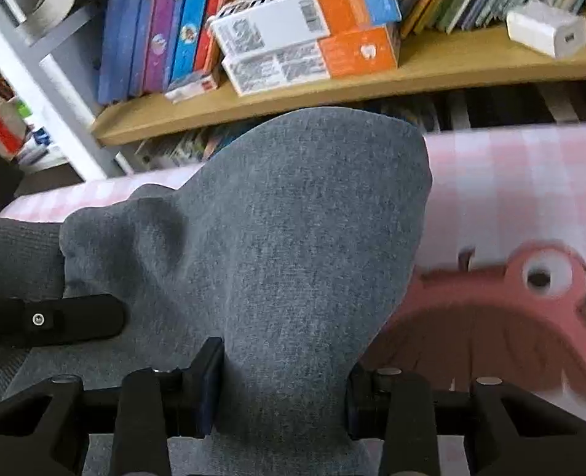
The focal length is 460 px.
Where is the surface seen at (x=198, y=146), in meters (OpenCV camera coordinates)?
(-0.105, -0.102, 0.496)

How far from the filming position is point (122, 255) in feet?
0.548

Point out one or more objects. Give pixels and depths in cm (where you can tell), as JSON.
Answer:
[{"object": "smooth grey fabric", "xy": [265, 238]}, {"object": "white charger", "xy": [548, 29], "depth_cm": 26.4}]

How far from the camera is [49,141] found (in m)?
0.547

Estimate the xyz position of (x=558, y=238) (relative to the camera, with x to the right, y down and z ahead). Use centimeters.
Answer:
(15.2, 0.0, 23.2)

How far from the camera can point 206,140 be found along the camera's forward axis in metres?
0.500

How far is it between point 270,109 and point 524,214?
22.8 centimetres

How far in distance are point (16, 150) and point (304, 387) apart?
597 millimetres

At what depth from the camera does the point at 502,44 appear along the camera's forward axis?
0.311 m

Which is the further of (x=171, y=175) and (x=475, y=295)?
(x=171, y=175)

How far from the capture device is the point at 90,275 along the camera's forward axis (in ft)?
0.546

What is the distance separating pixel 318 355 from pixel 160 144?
452 millimetres

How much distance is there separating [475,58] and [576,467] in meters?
0.326

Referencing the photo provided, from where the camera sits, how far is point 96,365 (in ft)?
0.493

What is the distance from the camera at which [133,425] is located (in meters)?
0.069

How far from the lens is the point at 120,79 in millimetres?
481

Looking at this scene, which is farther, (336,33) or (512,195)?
(336,33)

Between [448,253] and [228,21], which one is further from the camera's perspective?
[228,21]
